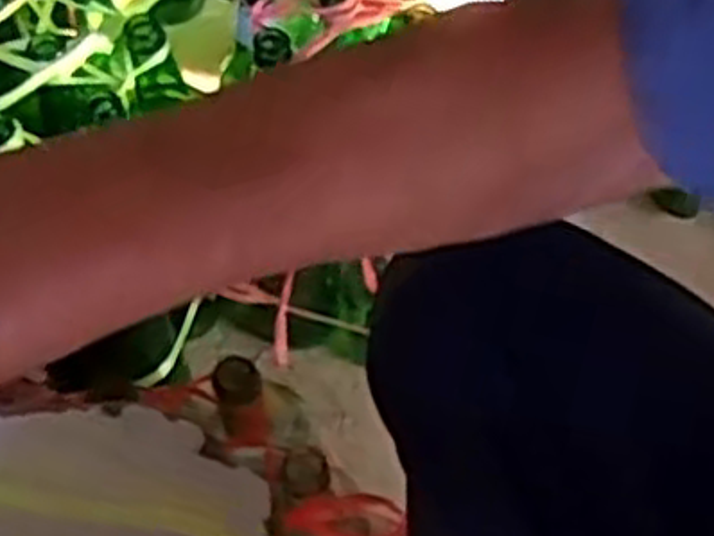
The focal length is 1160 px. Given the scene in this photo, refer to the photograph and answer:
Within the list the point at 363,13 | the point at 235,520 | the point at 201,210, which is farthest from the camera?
the point at 363,13

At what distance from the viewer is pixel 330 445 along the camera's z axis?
35.89 inches

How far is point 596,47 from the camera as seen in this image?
33.4cm

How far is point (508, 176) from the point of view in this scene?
0.341 meters

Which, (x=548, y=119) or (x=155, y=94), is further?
(x=155, y=94)

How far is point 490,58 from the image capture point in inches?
13.17

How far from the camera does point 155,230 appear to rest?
0.313 meters

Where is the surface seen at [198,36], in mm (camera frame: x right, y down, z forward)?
(-146, -215, 1093)

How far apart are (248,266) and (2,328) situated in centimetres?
6.5

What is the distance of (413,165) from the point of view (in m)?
0.331

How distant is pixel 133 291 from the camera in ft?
1.047

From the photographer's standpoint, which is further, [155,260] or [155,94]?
[155,94]

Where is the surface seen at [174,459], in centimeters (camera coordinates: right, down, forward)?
(-9.2, 9.7, 61.3)

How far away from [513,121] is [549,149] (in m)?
0.016

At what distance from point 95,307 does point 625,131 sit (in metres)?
0.159

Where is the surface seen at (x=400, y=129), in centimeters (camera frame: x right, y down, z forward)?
(1.3, -3.9, 32.8)

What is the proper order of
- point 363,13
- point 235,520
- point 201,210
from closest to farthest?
1. point 201,210
2. point 235,520
3. point 363,13

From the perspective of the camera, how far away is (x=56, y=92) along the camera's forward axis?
0.797 m

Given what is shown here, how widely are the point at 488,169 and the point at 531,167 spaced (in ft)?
0.046

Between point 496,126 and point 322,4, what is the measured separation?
20.67 inches

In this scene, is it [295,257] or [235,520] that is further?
[235,520]

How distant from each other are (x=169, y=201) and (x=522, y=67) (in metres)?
0.106

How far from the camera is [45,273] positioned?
31.0 centimetres
